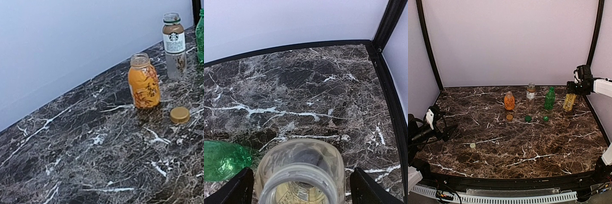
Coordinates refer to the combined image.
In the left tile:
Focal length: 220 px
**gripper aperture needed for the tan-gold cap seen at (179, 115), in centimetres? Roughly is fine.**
Roughly 4 centimetres

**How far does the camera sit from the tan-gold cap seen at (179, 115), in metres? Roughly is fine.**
Roughly 0.44 metres

